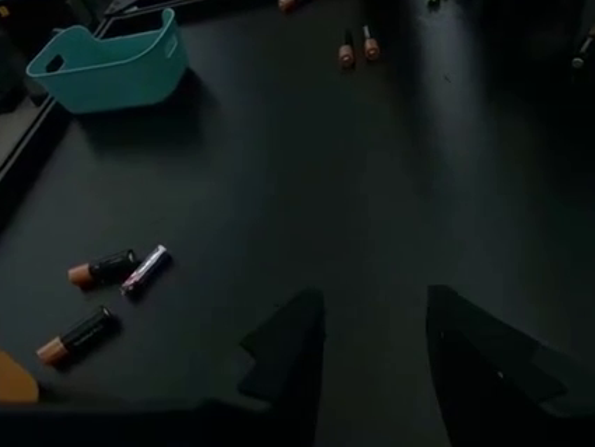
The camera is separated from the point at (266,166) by 380 millimetres.
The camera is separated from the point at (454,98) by 369 millimetres.
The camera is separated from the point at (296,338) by 77 millimetres.
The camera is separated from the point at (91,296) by 342 millimetres.
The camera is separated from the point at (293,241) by 320 millimetres.
